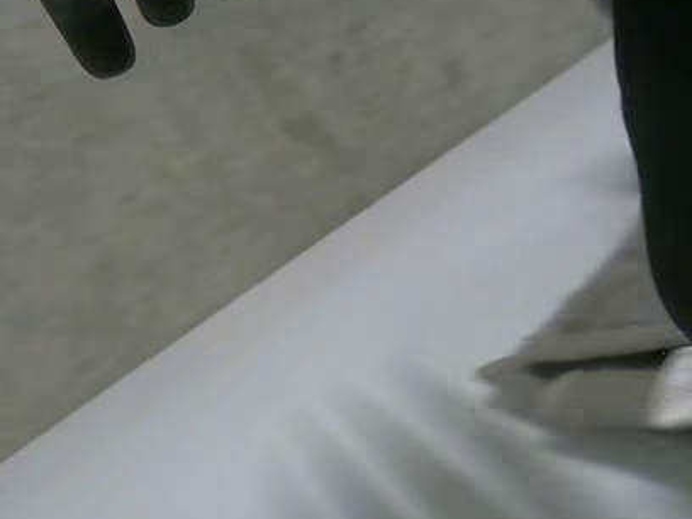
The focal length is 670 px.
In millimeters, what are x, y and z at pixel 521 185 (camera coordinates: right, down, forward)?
(140, -59, 524)

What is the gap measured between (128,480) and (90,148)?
1.068ft

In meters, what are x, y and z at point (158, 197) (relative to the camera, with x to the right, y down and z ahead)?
(-0.181, -0.061, 0.650)

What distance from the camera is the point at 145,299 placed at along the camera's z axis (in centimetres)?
65.6

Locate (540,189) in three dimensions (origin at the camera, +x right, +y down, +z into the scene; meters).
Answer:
(0.148, -0.054, 0.501)

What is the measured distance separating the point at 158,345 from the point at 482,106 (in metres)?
0.44

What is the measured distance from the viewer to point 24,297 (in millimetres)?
621

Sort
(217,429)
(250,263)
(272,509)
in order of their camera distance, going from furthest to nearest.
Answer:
1. (250,263)
2. (217,429)
3. (272,509)

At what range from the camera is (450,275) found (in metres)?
0.45

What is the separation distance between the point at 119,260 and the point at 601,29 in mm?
617

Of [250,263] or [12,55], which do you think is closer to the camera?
[12,55]

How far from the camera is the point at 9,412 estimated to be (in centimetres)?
62.8

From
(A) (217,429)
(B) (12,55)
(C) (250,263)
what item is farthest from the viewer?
(C) (250,263)

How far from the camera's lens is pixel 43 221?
0.62m

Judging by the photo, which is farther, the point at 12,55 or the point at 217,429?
the point at 12,55

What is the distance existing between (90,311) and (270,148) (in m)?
0.23

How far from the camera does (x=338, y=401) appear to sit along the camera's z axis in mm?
382

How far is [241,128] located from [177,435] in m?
0.33

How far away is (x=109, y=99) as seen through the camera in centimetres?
62.5

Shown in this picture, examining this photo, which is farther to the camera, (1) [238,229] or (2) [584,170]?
(1) [238,229]

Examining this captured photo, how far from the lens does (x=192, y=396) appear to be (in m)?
0.51

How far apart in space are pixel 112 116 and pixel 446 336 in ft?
1.35

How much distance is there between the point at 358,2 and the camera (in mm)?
692
